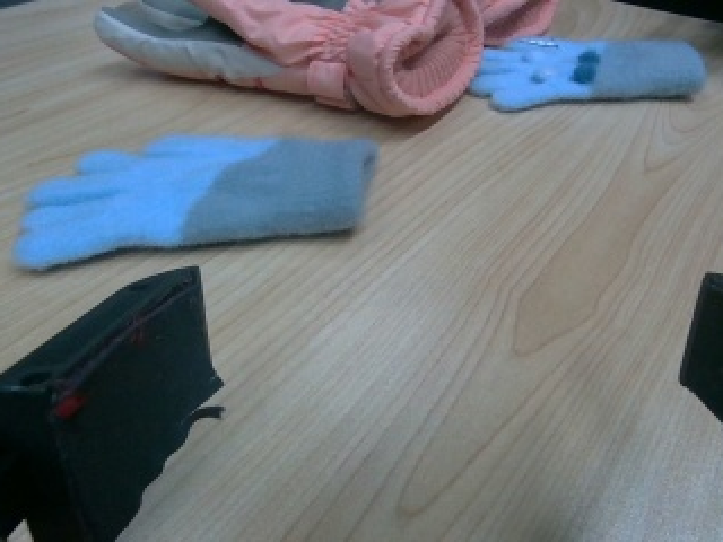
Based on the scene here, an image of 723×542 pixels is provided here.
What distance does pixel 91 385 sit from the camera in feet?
0.21

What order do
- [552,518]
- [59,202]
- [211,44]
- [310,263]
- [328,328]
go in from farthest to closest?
[211,44] > [59,202] > [310,263] > [328,328] > [552,518]

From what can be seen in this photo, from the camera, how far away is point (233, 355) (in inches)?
5.92

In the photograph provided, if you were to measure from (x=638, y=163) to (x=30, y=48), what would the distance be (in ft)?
1.25

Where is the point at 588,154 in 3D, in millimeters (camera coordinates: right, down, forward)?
(107, -55, 222)

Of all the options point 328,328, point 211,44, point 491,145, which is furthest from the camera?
point 211,44

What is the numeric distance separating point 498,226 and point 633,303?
0.06 meters

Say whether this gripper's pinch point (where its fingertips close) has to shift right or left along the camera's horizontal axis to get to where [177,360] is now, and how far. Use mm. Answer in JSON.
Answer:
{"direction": "left", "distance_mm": 49}

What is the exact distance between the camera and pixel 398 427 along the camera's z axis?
13.0 cm

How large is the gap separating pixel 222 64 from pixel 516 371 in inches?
8.70

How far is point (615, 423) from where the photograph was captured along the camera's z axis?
12.8 centimetres

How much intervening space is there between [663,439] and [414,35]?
18.3 cm

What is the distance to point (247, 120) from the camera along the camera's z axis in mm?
256

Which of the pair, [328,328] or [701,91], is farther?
[701,91]

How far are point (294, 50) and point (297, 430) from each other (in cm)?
18.6

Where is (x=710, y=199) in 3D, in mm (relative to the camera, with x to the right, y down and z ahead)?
(148, -30, 196)

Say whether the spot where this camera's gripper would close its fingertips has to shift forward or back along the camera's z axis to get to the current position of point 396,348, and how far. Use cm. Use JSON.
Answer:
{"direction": "forward", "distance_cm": 3.8}

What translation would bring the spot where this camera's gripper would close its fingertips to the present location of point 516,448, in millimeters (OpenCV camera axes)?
(21, 40, 13)

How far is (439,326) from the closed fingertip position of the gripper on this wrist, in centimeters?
4.5

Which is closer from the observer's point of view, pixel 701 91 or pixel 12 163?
pixel 12 163

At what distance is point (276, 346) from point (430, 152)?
0.12 m

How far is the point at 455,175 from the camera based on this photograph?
0.21 m

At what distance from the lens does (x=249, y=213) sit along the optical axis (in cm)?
18.3

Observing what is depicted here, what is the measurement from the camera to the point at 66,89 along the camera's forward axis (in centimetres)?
29.2

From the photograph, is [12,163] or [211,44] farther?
[211,44]

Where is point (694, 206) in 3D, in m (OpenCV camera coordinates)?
(0.139, -0.027, 0.193)

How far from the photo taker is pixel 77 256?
7.05 inches
